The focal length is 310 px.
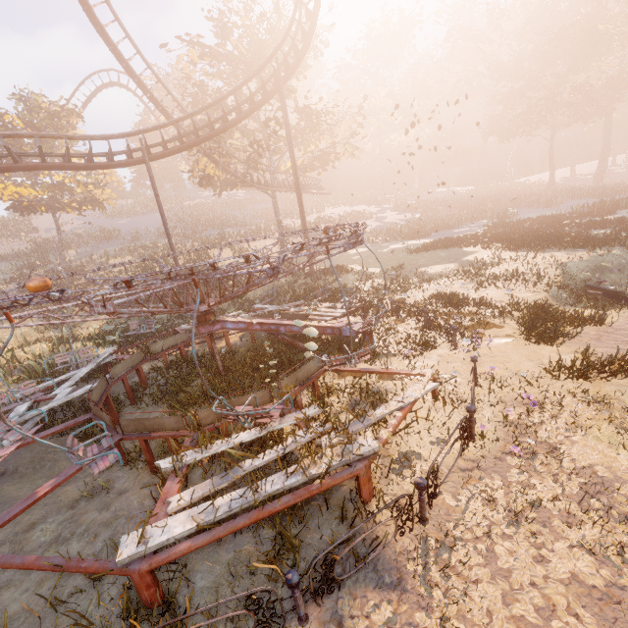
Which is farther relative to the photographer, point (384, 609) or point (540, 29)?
point (540, 29)

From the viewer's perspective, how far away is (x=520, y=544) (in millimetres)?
3969

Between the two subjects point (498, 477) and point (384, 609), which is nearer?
point (384, 609)

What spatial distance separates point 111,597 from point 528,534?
5359mm

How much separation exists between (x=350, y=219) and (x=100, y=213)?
48042 millimetres

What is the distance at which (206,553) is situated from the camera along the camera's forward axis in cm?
463

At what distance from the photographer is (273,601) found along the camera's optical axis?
11.3 ft

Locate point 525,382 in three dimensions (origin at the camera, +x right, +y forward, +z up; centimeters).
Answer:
(487, 723, -157)

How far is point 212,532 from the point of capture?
4160 millimetres

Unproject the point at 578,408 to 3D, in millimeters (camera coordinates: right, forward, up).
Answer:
(5096, 6051, -1825)

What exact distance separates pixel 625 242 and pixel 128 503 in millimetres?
21089

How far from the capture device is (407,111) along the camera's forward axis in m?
48.0

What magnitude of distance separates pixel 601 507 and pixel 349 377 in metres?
5.29

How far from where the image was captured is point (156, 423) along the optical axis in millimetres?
6473

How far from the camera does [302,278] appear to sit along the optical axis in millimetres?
21094

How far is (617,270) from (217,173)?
26.8m

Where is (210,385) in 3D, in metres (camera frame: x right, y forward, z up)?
(-2.99, 9.06, -2.05)

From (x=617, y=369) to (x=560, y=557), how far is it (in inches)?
195

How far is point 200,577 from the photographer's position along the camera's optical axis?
4312 millimetres

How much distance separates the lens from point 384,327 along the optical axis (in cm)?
1205

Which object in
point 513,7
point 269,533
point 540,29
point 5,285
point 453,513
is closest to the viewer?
point 453,513

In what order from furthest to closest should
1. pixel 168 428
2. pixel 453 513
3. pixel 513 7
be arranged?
pixel 513 7
pixel 168 428
pixel 453 513
